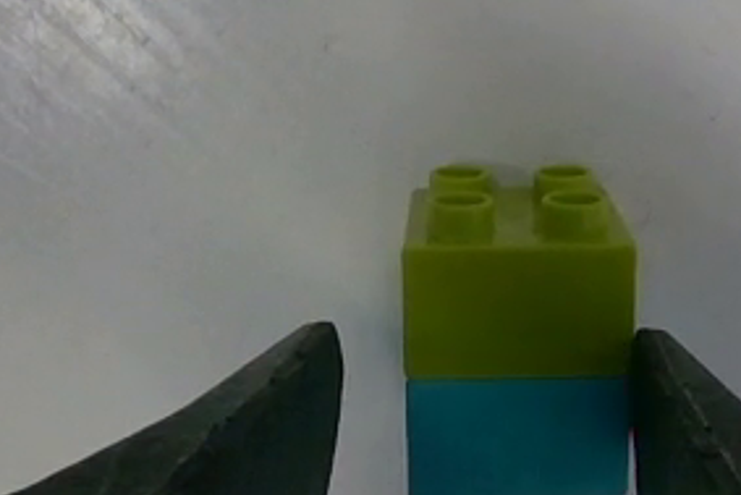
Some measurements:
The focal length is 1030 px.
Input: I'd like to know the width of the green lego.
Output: 3.1 cm
